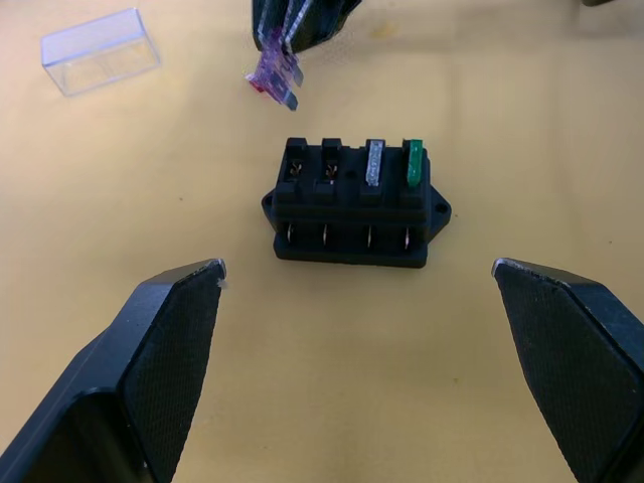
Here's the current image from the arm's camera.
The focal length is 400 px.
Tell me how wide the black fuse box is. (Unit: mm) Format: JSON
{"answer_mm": 45}
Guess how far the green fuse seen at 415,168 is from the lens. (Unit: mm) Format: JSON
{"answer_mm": 138}
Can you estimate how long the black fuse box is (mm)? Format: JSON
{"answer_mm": 79}
